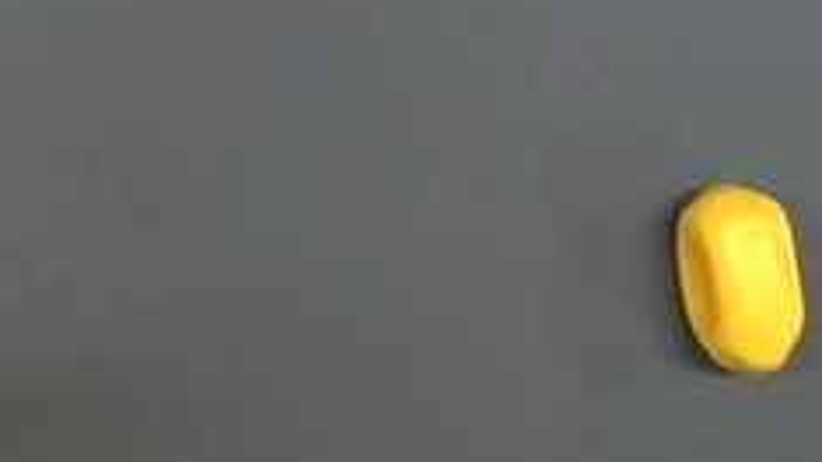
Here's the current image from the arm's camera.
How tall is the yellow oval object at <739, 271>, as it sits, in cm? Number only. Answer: 4.7
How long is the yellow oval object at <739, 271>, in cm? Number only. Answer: 7.9
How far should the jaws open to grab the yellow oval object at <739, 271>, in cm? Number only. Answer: 4.8
